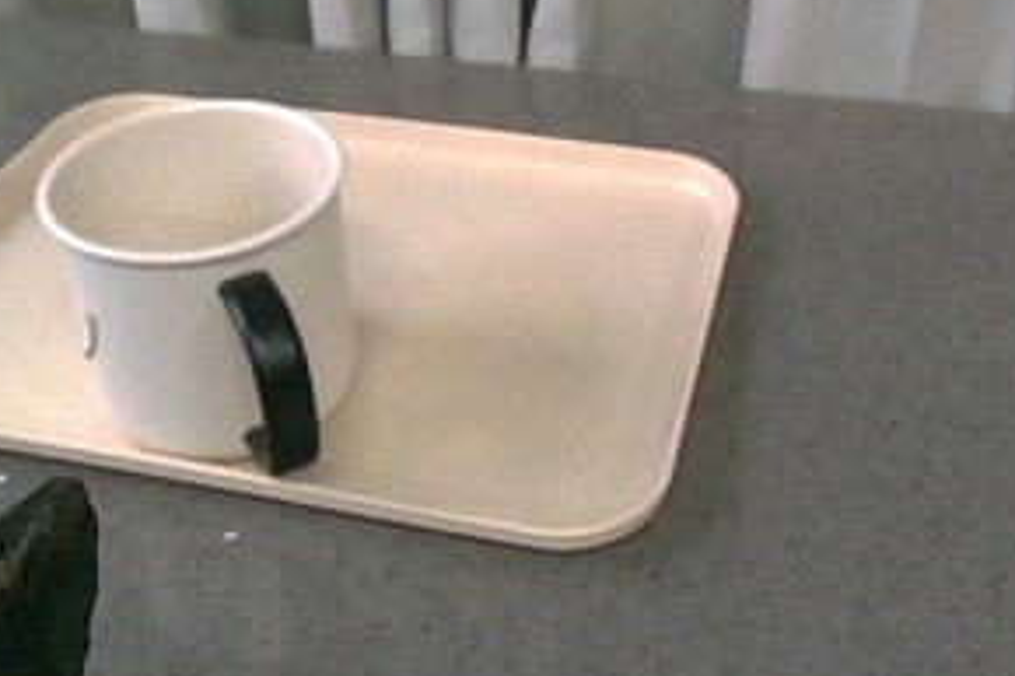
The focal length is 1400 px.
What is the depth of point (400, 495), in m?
0.436
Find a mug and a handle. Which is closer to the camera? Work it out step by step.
Mug: pixel (190, 215), depth ≈ 48.2 cm
Handle: pixel (285, 443), depth ≈ 40.7 cm
Comparison: 40.7 < 48.2
Closer: handle
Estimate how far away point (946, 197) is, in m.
0.589
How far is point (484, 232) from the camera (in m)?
0.564
